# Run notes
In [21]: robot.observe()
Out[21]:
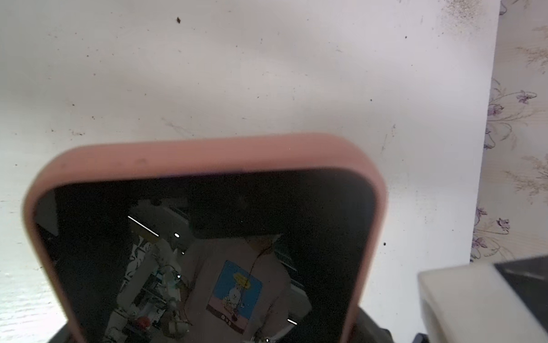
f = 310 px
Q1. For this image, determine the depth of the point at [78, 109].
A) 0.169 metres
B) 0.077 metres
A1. A) 0.169 metres

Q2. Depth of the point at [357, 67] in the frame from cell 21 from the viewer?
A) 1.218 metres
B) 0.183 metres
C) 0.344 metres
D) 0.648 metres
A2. C) 0.344 metres

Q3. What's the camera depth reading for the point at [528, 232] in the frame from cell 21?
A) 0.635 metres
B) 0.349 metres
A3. A) 0.635 metres

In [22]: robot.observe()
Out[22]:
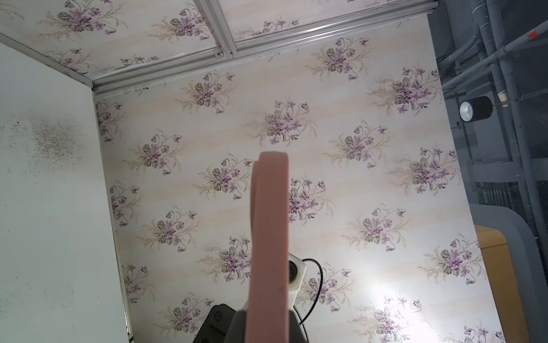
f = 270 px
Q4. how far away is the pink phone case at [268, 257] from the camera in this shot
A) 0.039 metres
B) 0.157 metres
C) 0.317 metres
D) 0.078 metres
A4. D) 0.078 metres

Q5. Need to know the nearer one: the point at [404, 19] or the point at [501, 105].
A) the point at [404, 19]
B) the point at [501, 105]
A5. A) the point at [404, 19]

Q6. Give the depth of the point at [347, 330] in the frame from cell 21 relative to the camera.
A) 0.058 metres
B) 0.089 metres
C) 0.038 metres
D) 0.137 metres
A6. B) 0.089 metres

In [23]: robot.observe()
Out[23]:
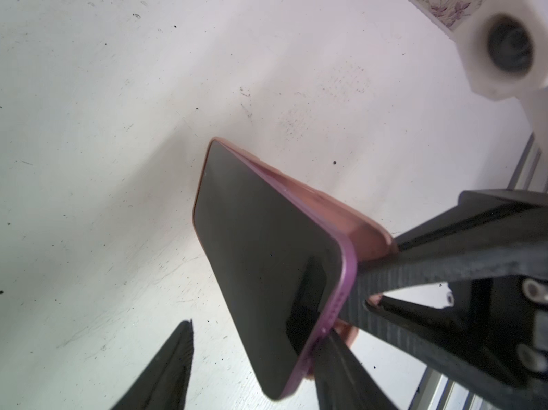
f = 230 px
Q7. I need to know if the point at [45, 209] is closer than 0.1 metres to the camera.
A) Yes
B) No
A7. B) No

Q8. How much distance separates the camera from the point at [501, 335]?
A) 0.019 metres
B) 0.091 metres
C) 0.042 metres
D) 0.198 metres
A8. B) 0.091 metres

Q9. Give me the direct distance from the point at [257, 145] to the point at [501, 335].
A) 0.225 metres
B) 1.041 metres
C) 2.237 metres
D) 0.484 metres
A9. A) 0.225 metres

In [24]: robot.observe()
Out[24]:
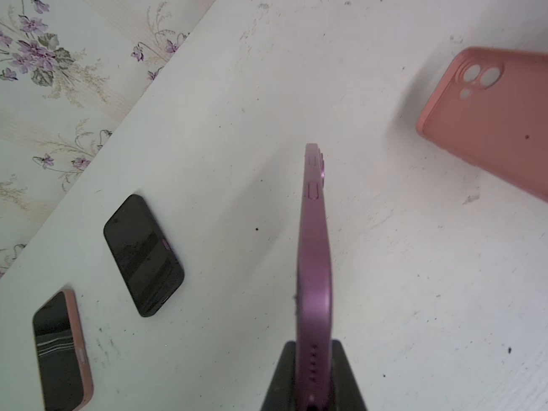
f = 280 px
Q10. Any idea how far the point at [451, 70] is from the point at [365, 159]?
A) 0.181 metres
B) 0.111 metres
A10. B) 0.111 metres

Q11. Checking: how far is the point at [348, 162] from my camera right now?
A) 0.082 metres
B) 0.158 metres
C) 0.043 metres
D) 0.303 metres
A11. D) 0.303 metres

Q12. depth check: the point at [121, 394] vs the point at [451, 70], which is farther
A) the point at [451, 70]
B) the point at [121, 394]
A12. B) the point at [121, 394]

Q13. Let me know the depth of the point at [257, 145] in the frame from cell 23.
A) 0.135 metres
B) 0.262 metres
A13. B) 0.262 metres

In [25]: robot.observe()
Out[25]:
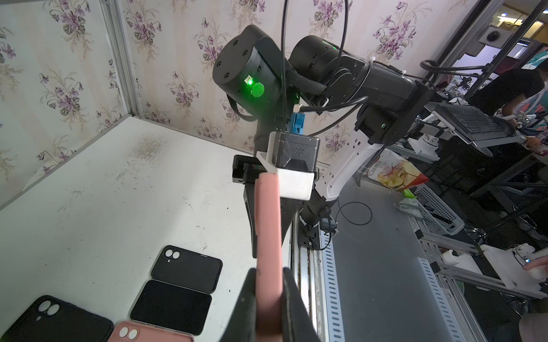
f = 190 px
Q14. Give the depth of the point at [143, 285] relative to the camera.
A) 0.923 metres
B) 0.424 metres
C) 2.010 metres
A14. B) 0.424 metres

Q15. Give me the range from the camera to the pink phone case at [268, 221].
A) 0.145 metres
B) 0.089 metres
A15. B) 0.089 metres

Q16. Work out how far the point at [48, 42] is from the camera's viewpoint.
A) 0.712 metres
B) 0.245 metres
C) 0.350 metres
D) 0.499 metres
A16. D) 0.499 metres

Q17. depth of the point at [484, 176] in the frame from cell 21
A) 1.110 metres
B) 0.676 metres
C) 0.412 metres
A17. B) 0.676 metres

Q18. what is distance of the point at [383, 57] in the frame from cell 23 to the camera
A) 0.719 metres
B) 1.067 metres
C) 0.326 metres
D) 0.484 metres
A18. C) 0.326 metres

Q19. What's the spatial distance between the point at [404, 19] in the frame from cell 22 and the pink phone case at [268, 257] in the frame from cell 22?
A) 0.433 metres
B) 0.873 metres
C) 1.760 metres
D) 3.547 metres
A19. B) 0.873 metres

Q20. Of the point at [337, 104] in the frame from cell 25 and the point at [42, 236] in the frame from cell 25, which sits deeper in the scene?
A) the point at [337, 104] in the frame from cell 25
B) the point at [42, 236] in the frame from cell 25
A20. B) the point at [42, 236] in the frame from cell 25

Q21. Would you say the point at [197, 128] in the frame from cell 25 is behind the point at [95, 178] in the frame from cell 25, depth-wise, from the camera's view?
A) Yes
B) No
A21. A) Yes

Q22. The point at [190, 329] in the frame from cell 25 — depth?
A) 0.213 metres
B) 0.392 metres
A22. B) 0.392 metres

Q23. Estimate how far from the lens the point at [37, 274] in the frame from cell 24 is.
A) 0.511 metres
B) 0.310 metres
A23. A) 0.511 metres

